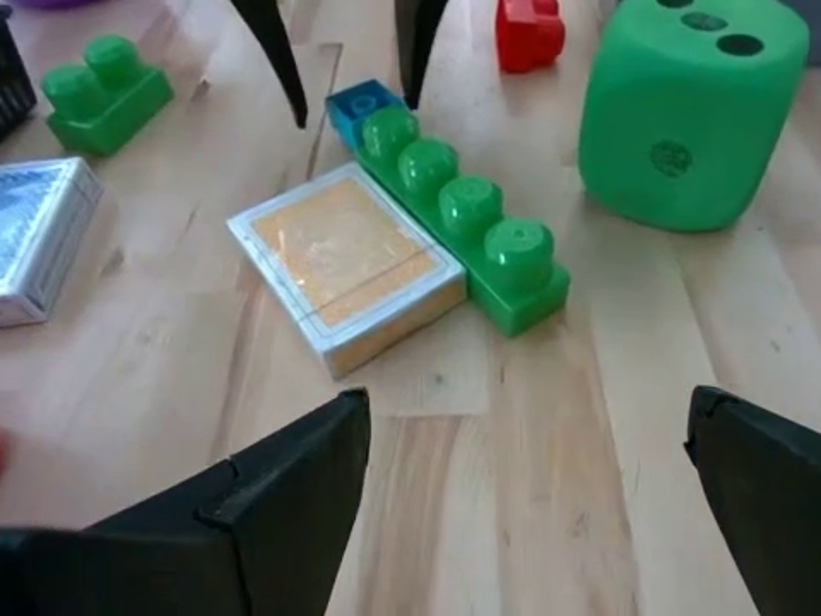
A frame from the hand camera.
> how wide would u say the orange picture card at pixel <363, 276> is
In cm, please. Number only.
6.3
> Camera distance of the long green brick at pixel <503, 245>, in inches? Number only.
8.1
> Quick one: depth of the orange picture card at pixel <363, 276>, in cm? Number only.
22.1
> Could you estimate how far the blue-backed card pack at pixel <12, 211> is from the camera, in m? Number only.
0.250
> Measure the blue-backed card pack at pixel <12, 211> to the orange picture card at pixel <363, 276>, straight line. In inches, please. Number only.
6.8
